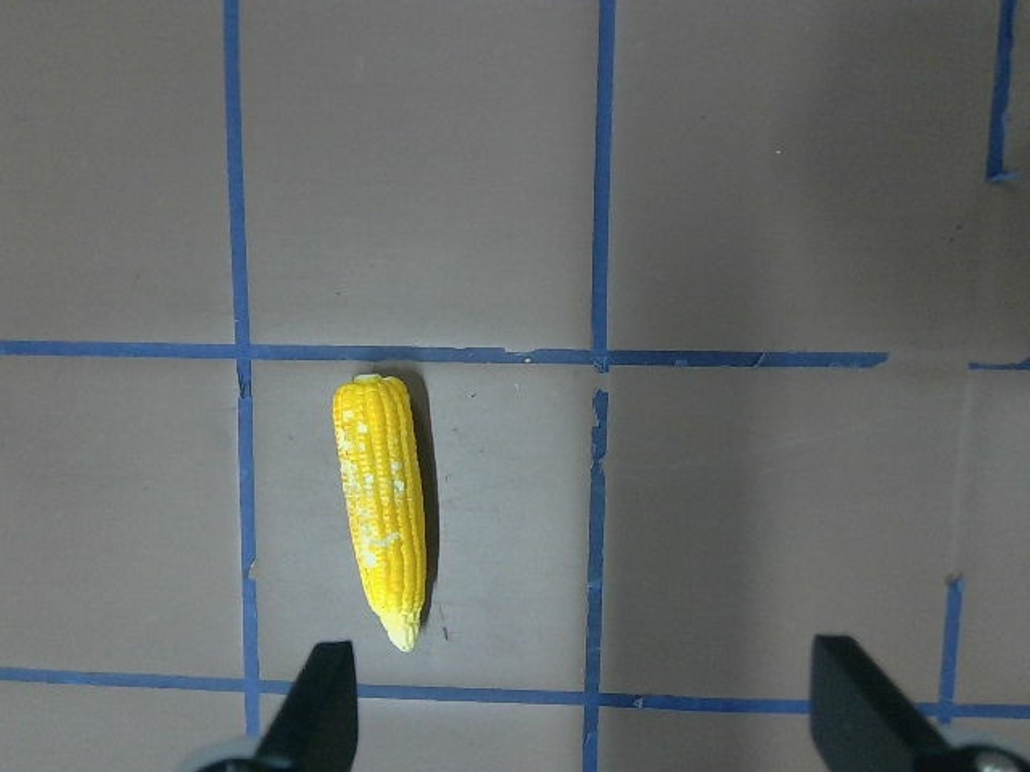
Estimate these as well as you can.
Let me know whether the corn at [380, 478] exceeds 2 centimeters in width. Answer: yes
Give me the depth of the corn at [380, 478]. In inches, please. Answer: 17.9 inches
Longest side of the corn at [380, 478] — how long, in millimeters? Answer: 184 millimeters
